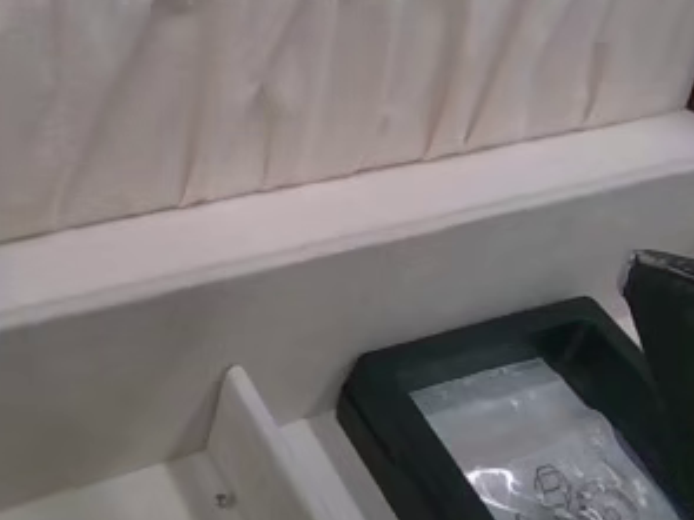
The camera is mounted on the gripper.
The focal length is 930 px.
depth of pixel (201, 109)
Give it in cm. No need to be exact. 17 cm
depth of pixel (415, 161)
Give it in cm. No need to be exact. 21 cm
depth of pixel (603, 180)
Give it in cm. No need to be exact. 21 cm
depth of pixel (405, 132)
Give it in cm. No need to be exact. 20 cm
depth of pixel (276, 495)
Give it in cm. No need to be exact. 17 cm
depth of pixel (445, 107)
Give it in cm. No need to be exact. 20 cm
